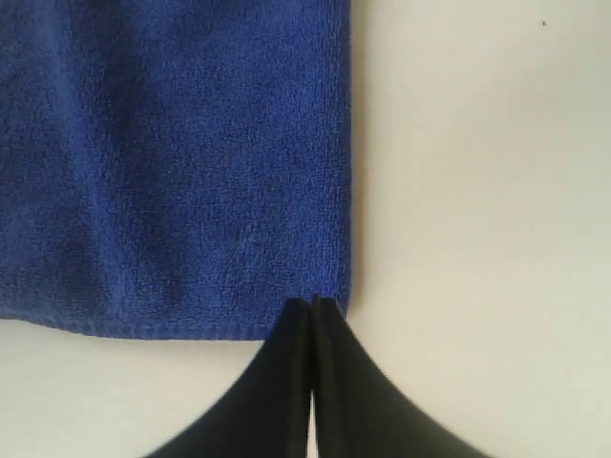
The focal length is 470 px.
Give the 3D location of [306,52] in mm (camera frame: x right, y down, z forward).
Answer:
(1, -60, 183)

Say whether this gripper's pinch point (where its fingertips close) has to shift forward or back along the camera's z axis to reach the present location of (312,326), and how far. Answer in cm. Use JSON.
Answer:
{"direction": "back", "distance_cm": 2.1}

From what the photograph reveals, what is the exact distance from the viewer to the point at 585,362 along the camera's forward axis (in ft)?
0.572

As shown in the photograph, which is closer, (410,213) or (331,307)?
(331,307)

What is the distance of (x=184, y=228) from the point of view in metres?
0.187

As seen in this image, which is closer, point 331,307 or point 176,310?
point 331,307

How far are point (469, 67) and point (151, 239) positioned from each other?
141 millimetres

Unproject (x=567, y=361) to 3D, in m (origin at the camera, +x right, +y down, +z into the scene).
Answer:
(0.097, 0.057, 0.175)

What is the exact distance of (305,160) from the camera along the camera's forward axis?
0.596 feet

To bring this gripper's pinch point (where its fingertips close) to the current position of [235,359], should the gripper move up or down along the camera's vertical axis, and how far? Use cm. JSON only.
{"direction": "down", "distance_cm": 2.8}

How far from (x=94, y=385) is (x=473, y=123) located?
183 millimetres

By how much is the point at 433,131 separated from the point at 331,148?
4.1cm

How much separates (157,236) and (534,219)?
5.70 inches

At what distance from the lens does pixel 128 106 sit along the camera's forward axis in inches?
7.52

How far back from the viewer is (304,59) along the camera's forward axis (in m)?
0.183

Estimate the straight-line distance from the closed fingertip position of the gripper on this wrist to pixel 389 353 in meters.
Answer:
0.073

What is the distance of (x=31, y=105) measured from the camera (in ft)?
0.645

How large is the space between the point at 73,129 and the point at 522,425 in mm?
207

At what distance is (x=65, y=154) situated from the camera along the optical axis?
0.193 meters

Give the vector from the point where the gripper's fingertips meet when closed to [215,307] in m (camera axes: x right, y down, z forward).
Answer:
(-0.036, 0.007, 0.062)

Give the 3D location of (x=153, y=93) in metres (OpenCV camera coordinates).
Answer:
(-0.061, -0.046, 0.193)

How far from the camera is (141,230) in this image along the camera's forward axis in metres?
0.185

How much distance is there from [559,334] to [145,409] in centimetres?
16.2

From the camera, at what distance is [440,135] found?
183 mm
